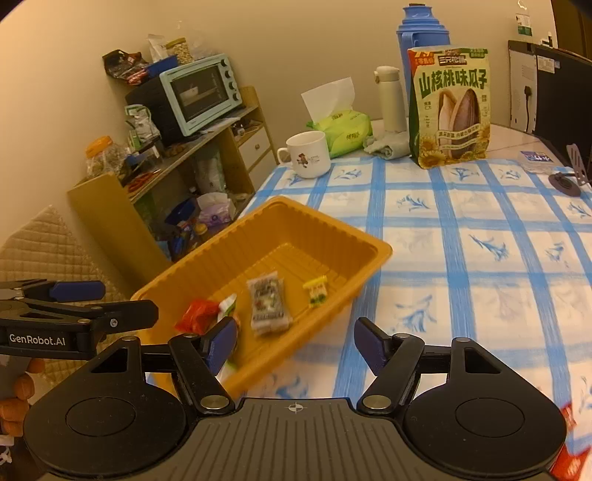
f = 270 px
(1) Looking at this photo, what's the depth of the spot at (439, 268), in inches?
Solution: 12.5 inches
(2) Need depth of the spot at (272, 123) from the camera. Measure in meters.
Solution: 1.306 meters
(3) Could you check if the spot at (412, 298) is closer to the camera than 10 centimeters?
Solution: no
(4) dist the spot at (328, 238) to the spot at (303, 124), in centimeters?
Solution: 111.4 centimeters
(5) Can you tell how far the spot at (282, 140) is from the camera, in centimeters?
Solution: 136.3 centimeters
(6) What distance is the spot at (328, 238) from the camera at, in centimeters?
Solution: 34.5 centimeters
